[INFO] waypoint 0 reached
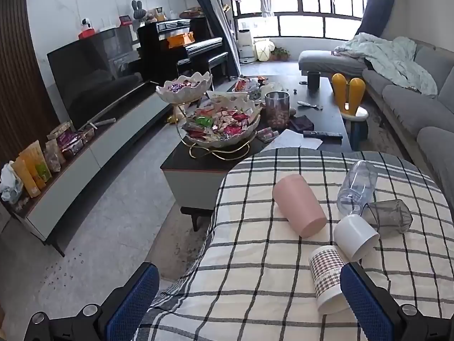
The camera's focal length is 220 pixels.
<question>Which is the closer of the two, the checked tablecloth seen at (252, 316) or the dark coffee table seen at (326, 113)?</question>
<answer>the checked tablecloth</answer>
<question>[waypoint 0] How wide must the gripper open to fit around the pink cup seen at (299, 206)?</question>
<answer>70 millimeters</answer>
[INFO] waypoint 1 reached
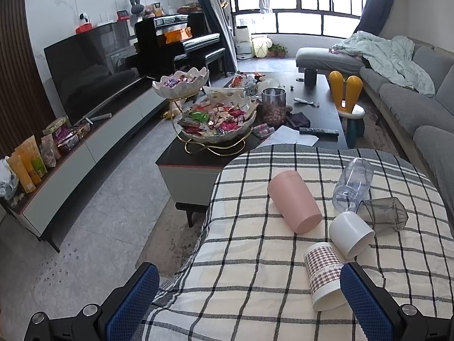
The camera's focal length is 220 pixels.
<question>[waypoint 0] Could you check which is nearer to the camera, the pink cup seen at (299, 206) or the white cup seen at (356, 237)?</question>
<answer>the white cup</answer>
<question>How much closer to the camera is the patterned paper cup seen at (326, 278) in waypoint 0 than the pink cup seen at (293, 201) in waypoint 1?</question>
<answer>103 millimeters</answer>
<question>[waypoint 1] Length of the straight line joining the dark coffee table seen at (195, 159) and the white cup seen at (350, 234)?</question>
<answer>591 millimeters</answer>
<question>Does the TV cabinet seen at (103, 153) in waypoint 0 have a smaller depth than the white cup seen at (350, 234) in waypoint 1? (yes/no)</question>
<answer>no</answer>
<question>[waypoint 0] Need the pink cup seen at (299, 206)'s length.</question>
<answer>123 millimeters</answer>
